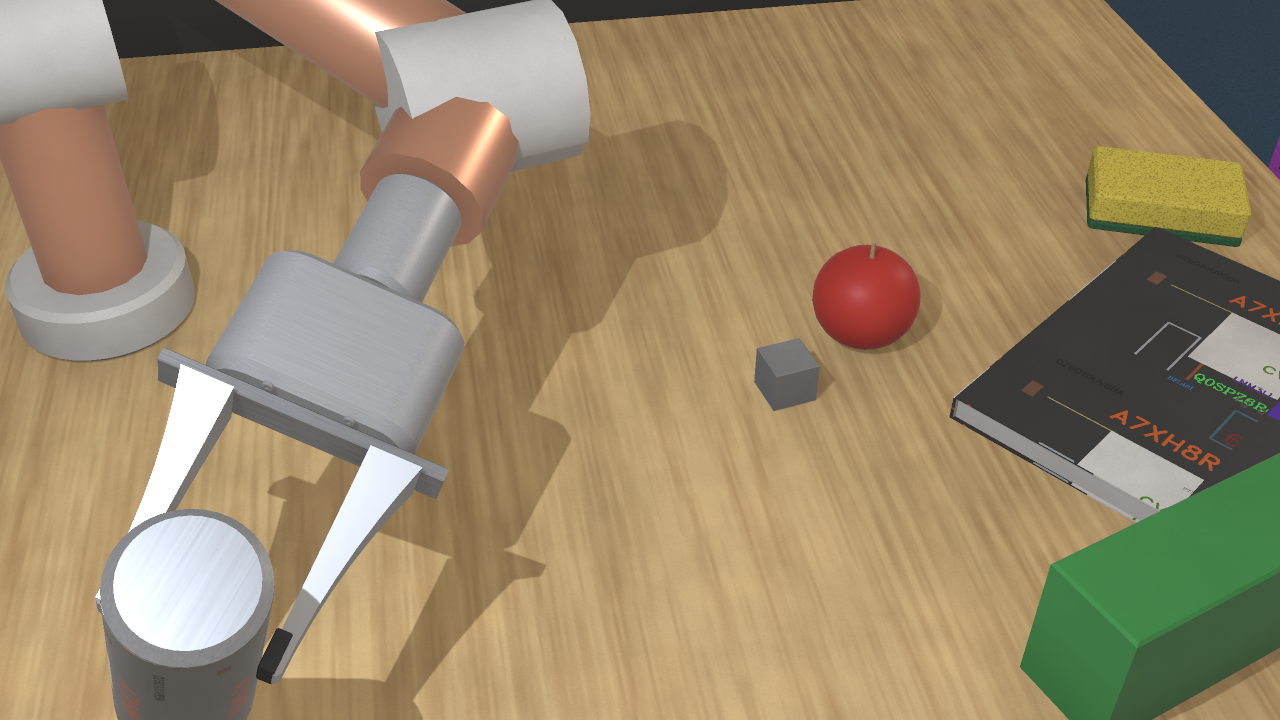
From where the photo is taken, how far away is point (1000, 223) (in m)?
0.891

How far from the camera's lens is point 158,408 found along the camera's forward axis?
752 millimetres

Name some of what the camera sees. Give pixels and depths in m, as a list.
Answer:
- block [786,374]: 0.737 m
- sponge [1167,195]: 0.868 m

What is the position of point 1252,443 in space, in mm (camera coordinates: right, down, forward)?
(320, 44, 711)

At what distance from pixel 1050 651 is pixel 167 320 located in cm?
51.7

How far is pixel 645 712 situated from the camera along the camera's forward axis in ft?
1.975

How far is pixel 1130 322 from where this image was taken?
78.7cm

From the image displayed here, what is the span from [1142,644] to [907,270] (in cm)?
28.3

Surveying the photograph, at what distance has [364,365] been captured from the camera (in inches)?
21.19

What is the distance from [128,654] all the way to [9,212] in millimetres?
568

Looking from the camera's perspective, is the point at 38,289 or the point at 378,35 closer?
the point at 378,35

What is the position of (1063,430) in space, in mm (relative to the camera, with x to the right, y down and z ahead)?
(224, 37, 718)

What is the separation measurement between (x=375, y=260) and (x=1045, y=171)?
0.549 m

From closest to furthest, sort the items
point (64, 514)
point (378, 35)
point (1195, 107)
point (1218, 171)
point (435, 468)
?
1. point (435, 468)
2. point (378, 35)
3. point (64, 514)
4. point (1218, 171)
5. point (1195, 107)

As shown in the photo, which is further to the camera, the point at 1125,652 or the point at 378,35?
the point at 378,35

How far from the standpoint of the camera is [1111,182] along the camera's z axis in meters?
0.879

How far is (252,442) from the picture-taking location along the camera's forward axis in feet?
2.400

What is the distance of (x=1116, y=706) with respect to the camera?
0.567 meters
